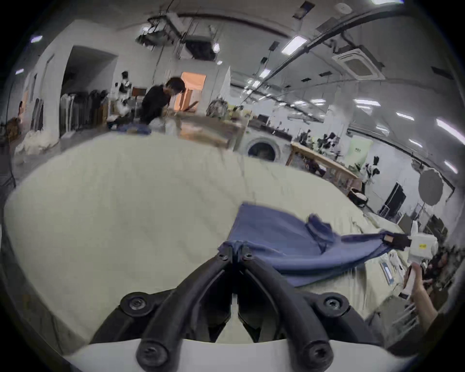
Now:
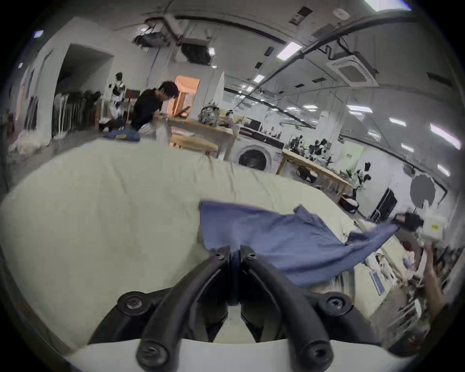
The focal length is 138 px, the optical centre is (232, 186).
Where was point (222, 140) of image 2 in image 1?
[231, 134]
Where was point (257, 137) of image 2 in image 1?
[266, 130]
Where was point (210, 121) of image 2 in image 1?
[218, 115]
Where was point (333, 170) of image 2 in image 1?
[342, 164]
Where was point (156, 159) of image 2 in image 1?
[167, 151]
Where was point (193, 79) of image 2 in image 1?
[198, 76]
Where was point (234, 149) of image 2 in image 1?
[243, 141]
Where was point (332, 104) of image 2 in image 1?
[339, 98]
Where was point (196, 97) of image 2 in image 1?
[203, 92]
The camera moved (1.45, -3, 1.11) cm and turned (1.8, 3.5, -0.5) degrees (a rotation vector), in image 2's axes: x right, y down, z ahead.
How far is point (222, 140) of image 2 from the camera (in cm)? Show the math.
Match in image 1: (231, 134)
Lens distortion: small
With the camera's turn undone = (231, 134) rotated by (-1.8, -3.5, 0.5) degrees = (223, 139)
Parallax in x = 223 − 222 = 1 px, too small to triangulate
Estimated depth ≈ 164.1 cm
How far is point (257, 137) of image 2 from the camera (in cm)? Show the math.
Match in image 1: (266, 130)
Lens distortion: small
With the camera's turn undone = (266, 130) rotated by (-1.8, -3.5, 0.5) degrees = (257, 136)
Parallax in y = 136 − 137 = -1 px, too small to triangulate
Estimated depth ≈ 148.2 cm
